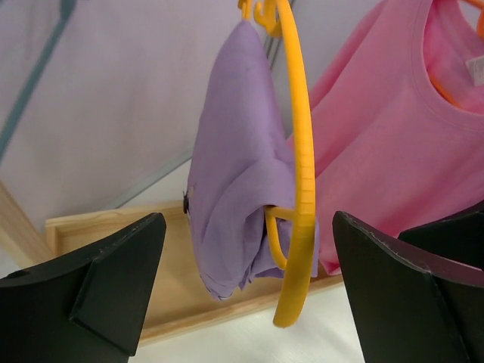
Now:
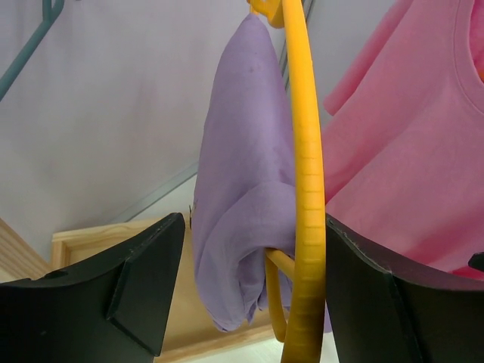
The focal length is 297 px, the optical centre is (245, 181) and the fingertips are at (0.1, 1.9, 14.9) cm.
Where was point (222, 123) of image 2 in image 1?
[222, 114]
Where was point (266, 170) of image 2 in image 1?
[264, 150]
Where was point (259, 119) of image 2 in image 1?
[255, 110]
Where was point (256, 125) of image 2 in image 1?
[254, 114]
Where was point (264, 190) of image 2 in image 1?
[263, 165]
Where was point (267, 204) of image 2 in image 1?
[266, 174]
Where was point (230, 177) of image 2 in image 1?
[232, 156]
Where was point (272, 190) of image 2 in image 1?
[270, 165]
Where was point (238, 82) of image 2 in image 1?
[235, 80]
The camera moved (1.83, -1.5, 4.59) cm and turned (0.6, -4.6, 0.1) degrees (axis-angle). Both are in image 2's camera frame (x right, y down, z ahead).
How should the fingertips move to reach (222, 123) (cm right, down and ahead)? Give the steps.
Same point in image 1: (222, 114)
Lens distortion: small
With the camera's turn undone = (222, 114) rotated by (-0.6, 4.6, -0.1) degrees = (246, 117)
Disparity in x = 246 - 222 = 24 px
Pixels from centre = 246 - 245 = 1 px
Depth = (focal length × move right - pixels from centre × move ahead) / disparity = (297 × 1.83 - 1 × 4.59) / 24 = (543.51 - 4.59) / 24 = 538.92 / 24 = 22.5 cm
Right of the camera = (x - centre x) × depth / focal length = (222 - 245) × 22.5 / 297 = -1.7 cm
Down from the camera = (y - centre y) × depth / focal length = (123 - 181) × 22.5 / 297 = -4.4 cm
From the fingertips = (right, down, depth) - fingertips = (-1.7, -4.4, 22.5) - (0.1, 1.9, 14.9) = (-1.8, -6.3, 7.6) cm
Would the fingertips close on that exact spot? no
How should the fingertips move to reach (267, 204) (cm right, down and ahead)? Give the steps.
Same point in image 1: (266, 174)
Lens distortion: small
With the camera's turn undone = (266, 174) rotated by (-0.6, 4.6, -0.1) degrees = (290, 177)
Disparity in y = 177 - 204 = -27 px
Pixels from centre = 177 - 181 = -4 px
Depth = (focal length × move down - pixels from centre × move ahead) / disparity = (297 × (-1.5) - (-4) × 4.59) / (-27) = (-445.5 - (-18.36)) / (-27) = -427.14 / (-27) = 15.8 cm
Right of the camera = (x - centre x) × depth / focal length = (267 - 245) × 15.8 / 297 = 1.2 cm
Down from the camera = (y - centre y) × depth / focal length = (204 - 181) × 15.8 / 297 = 1.2 cm
From the fingertips = (right, down, depth) - fingertips = (1.2, 1.2, 15.8) - (0.1, 1.9, 14.9) = (1.1, -0.7, 0.9) cm
Would the fingertips close on that exact spot? maybe
